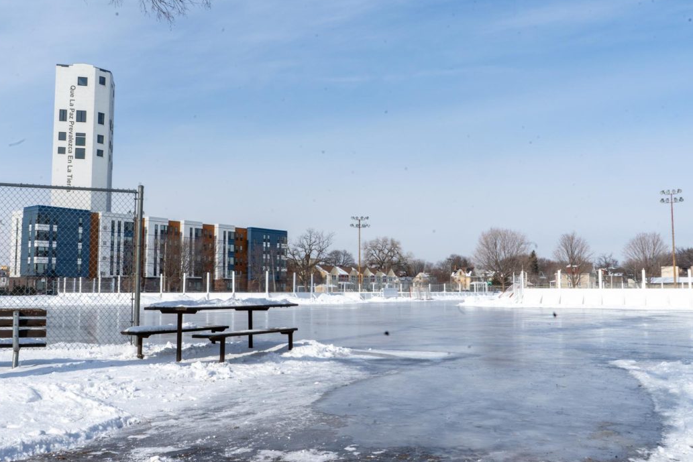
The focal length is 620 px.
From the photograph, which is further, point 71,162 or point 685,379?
point 71,162

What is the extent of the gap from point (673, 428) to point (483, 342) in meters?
8.54

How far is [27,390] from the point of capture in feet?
20.9

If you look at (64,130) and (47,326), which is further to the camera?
(64,130)

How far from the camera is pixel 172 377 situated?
26.7 feet

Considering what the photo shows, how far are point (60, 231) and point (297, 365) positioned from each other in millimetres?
12002

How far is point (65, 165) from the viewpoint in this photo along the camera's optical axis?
7546 cm

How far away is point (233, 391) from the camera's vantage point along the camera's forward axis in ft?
24.9

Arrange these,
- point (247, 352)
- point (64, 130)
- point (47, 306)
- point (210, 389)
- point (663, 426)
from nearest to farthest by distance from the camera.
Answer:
point (663, 426) < point (210, 389) < point (247, 352) < point (47, 306) < point (64, 130)

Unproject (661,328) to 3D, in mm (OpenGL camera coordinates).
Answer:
(9486, -2950, -18824)

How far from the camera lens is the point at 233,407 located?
660 cm

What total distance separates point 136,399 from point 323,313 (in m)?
22.6

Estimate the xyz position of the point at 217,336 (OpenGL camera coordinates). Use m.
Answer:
(-1.91, -1.57, -9.20)

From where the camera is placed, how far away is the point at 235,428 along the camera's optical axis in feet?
18.3

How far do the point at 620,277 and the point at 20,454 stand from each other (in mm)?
80397

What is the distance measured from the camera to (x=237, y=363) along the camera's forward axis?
31.7 ft

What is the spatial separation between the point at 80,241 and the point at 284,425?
19.2 metres

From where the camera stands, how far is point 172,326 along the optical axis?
1024 cm

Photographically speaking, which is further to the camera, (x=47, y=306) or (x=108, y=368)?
(x=47, y=306)

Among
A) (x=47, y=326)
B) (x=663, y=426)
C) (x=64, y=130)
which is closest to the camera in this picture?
(x=663, y=426)

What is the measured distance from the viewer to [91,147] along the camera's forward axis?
249 ft

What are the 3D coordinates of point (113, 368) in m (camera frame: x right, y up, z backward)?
(-3.21, -1.89, -8.51)

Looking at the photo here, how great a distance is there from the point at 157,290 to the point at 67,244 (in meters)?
35.6
